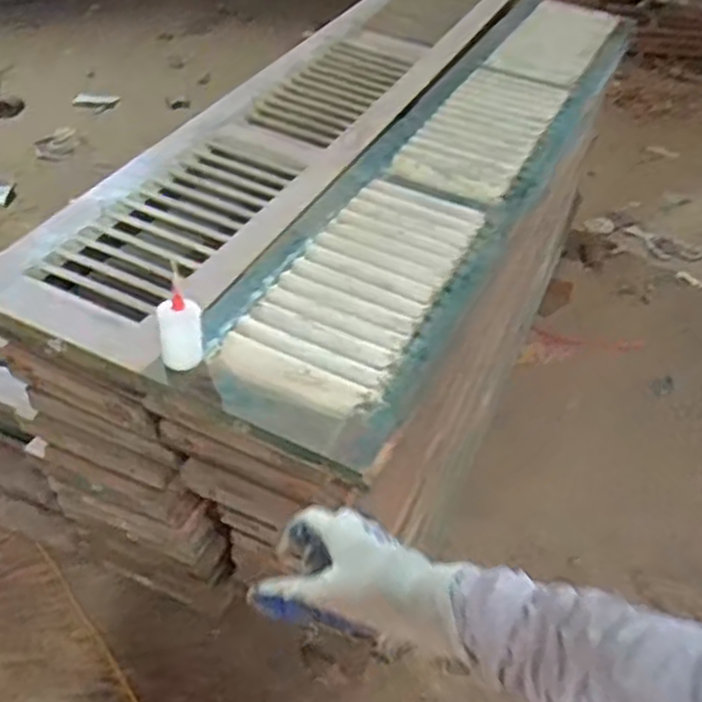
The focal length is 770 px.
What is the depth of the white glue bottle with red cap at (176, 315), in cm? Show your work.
Edges: (174, 259), (178, 372)
Physical size ≈ 14.6 cm
Size in the image = √((178 - 174)² + (372 - 259)²) = 113 px
Depth = focal length · physical size / size in the image = 770 · 14.6 / 113 = 99.5 cm
